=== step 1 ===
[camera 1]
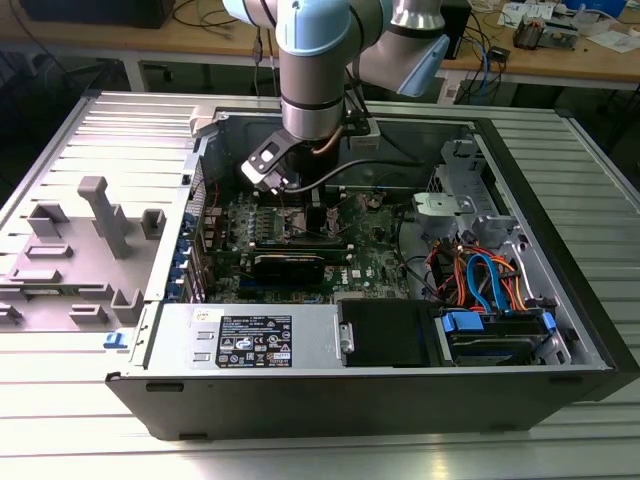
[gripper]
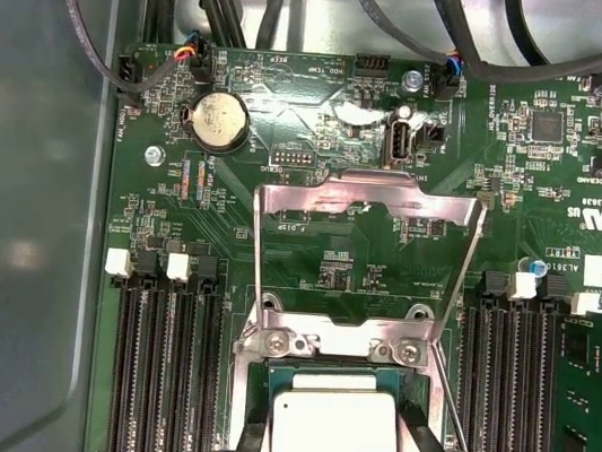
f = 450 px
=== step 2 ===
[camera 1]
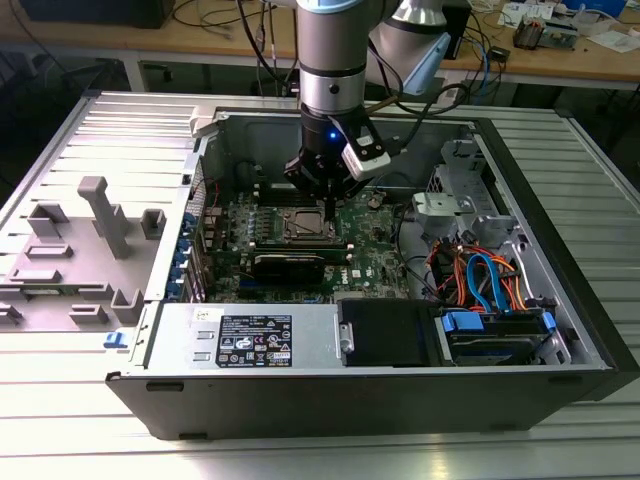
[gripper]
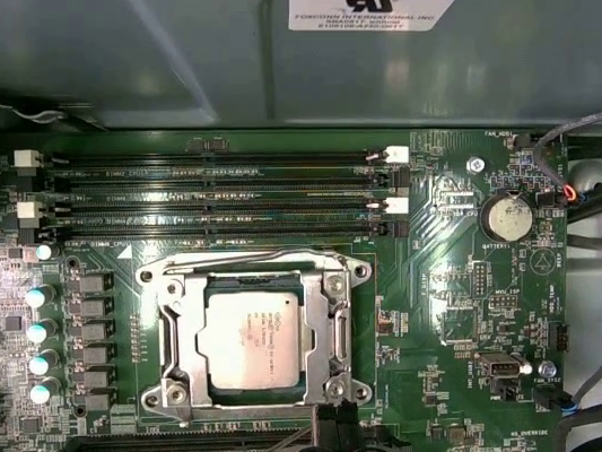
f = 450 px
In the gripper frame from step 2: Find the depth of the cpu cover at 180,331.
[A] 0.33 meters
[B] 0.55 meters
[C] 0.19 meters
C
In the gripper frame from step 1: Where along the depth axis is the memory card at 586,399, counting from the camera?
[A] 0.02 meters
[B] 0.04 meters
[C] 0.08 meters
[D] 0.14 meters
D
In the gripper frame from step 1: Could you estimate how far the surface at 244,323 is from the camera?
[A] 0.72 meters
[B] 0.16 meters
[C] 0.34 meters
B
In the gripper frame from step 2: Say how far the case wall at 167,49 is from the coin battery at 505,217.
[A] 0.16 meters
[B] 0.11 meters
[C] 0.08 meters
A
